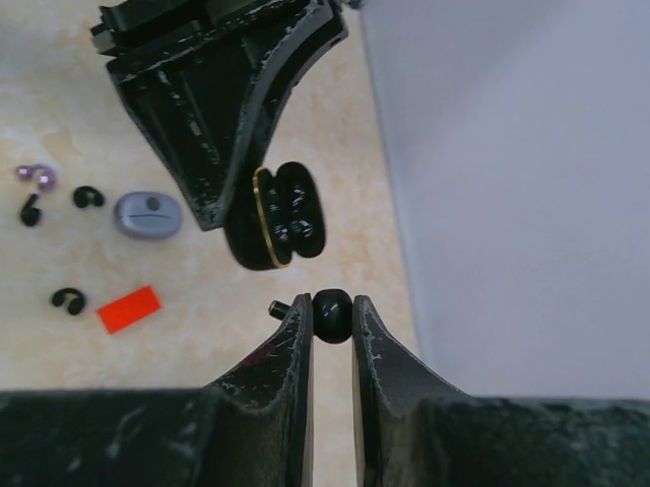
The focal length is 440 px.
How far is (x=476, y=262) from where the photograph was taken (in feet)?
2.076

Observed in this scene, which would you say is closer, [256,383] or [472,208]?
[256,383]

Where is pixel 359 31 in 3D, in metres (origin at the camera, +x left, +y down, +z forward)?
(-0.060, -0.370, 0.765)

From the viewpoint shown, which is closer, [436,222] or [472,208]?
[472,208]

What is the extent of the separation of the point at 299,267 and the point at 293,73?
357 mm

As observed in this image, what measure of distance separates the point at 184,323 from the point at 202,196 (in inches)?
10.54

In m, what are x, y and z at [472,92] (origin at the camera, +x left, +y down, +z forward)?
(-0.219, -0.223, 0.637)

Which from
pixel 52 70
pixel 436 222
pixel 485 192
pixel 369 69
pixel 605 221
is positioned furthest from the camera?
pixel 369 69

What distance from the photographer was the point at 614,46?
496 mm

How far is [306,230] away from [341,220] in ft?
1.298

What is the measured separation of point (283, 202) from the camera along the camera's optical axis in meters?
0.231

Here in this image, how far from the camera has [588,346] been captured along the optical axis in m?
0.520

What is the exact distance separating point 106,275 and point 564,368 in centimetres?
54.0

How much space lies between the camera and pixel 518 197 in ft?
1.921

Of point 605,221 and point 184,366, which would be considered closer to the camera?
point 184,366

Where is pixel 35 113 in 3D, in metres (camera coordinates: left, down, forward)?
(0.264, -0.119, 0.412)

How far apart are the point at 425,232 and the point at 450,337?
169mm

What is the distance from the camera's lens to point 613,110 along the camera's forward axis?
1.632 feet

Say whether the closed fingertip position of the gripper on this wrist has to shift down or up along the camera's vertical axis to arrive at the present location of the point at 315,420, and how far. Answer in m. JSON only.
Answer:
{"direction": "down", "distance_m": 0.191}

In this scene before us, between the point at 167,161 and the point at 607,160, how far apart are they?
1.665 ft

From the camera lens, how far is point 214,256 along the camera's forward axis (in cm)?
49.2

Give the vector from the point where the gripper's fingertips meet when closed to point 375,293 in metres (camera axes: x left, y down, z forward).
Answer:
(-0.070, 0.052, 0.490)

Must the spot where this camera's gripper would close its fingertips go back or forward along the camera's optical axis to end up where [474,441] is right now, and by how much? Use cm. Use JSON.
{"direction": "back", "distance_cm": 11.7}

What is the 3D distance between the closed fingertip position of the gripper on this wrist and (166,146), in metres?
0.123

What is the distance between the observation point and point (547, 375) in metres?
0.558

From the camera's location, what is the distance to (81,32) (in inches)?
17.97

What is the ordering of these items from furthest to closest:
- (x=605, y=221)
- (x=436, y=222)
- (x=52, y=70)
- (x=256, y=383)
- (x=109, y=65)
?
(x=436, y=222), (x=605, y=221), (x=52, y=70), (x=109, y=65), (x=256, y=383)
